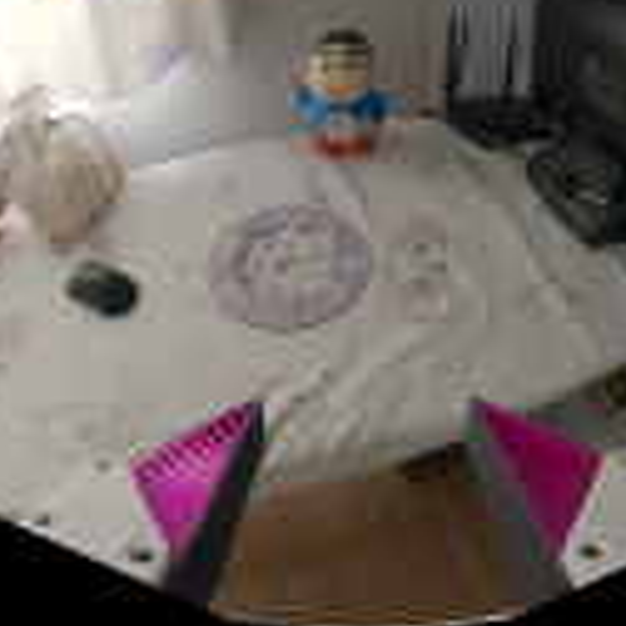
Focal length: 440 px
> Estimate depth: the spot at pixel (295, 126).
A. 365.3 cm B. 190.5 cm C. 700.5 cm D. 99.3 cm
D. 99.3 cm
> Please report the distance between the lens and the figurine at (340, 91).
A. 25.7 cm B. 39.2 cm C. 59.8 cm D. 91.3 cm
C. 59.8 cm
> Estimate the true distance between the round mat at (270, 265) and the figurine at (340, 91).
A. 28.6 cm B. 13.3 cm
A. 28.6 cm
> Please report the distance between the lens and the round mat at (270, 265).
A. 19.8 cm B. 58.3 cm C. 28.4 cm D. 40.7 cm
B. 58.3 cm
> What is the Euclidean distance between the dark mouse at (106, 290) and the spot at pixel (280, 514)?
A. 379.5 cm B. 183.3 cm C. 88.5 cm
C. 88.5 cm
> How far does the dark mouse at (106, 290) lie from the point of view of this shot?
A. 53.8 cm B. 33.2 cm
A. 53.8 cm
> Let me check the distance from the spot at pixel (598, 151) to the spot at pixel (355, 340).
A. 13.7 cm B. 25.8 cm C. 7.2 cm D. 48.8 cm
D. 48.8 cm
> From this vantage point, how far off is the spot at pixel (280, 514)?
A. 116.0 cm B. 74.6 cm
A. 116.0 cm
